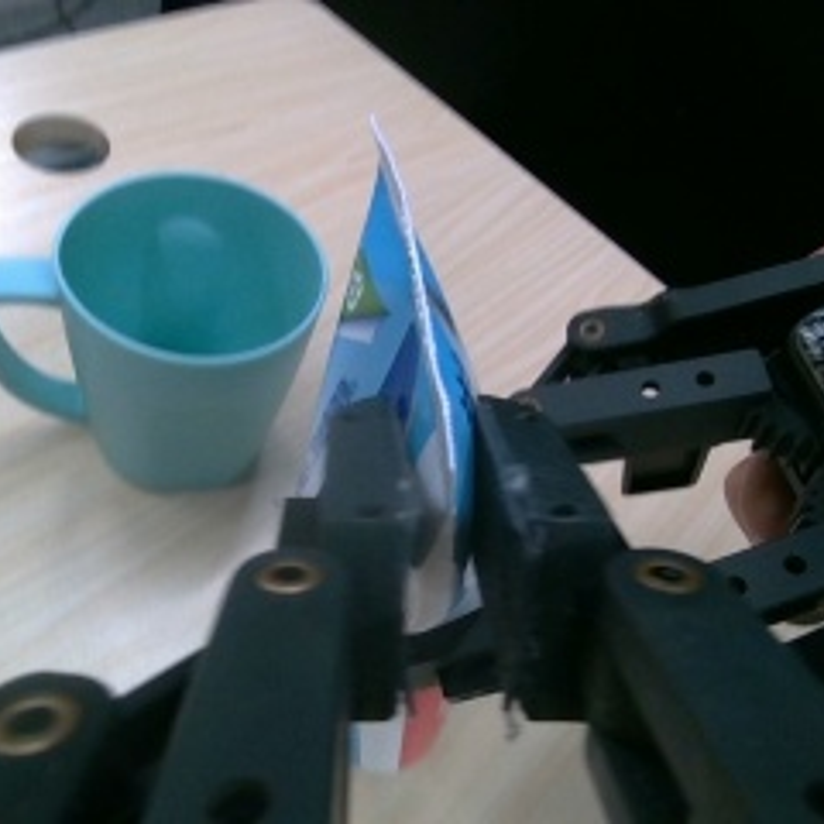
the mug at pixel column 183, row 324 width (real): 8.9cm.
